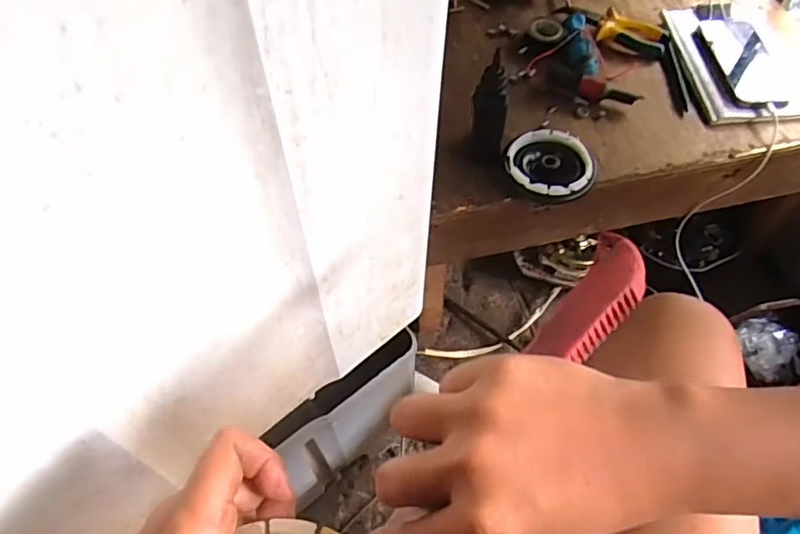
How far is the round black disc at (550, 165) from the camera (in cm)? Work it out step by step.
Edges: (503, 165), (596, 165)
True size ≈ 10.7 cm
Apparent size = 596 - 503 = 93 px
Focal length ≈ 570 px
Distance = focal length · true size / apparent size = 570 · 10.7 / 93 = 65.6 cm
